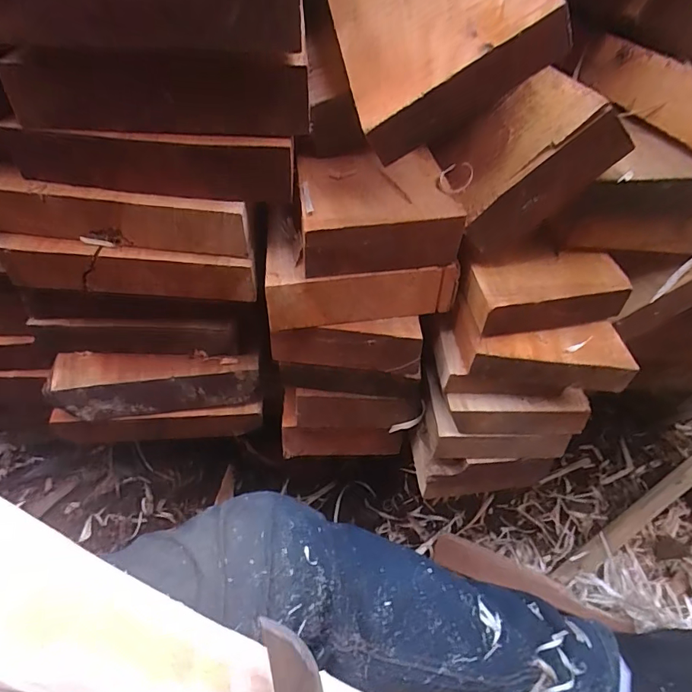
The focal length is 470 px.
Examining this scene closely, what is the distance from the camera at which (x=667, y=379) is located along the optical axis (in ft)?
2.20

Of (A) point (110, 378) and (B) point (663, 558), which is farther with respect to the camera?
(B) point (663, 558)

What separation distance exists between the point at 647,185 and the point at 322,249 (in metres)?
0.25

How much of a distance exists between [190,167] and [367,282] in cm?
14.9

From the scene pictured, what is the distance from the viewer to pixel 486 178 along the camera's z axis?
357 millimetres

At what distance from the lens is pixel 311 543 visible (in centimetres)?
42.3

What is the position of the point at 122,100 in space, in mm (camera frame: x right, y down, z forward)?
(-145, -160, 304)

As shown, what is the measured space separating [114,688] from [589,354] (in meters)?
0.35

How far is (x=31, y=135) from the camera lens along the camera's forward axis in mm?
319

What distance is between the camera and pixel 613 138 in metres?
0.32

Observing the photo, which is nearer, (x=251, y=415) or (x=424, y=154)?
(x=424, y=154)

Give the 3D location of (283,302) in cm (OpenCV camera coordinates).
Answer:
(-4.7, -3.3, 35.1)

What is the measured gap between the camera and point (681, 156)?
366 millimetres

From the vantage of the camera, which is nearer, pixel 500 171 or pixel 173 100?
pixel 173 100

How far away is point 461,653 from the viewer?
1.470 feet

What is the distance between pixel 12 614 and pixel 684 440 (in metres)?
0.87

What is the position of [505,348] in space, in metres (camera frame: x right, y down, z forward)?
(0.123, 0.002, 0.360)

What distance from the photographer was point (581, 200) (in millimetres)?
351

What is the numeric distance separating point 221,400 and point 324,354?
0.455 feet

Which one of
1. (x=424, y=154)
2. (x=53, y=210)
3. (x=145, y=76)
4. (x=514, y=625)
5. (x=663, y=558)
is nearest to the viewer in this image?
(x=145, y=76)

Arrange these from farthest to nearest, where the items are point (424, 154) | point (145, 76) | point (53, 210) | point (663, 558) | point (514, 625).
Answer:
1. point (663, 558)
2. point (514, 625)
3. point (424, 154)
4. point (53, 210)
5. point (145, 76)

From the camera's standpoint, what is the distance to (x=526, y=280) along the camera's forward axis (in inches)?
14.45

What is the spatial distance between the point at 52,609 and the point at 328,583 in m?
0.30
